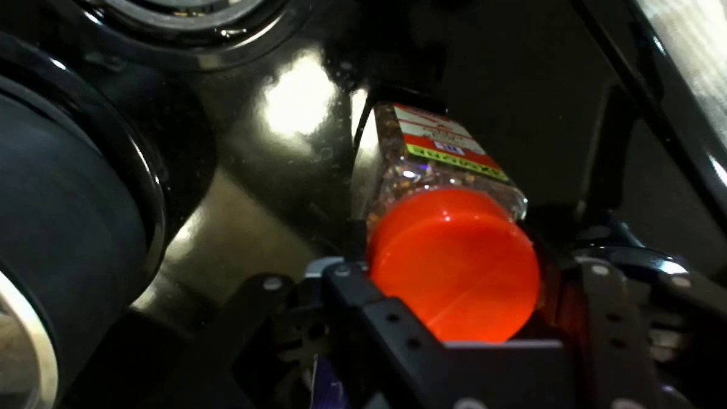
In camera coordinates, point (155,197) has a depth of 30 cm.
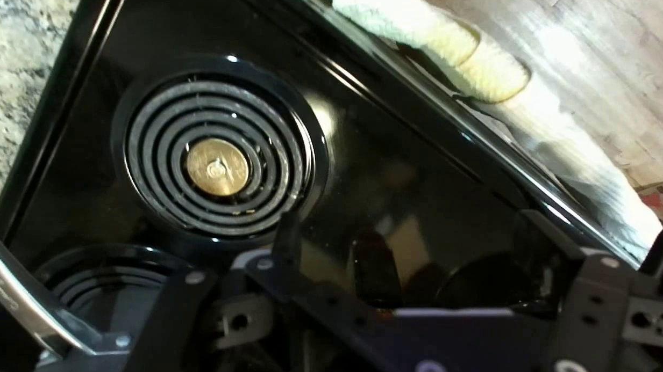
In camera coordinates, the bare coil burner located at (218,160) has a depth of 34 cm.
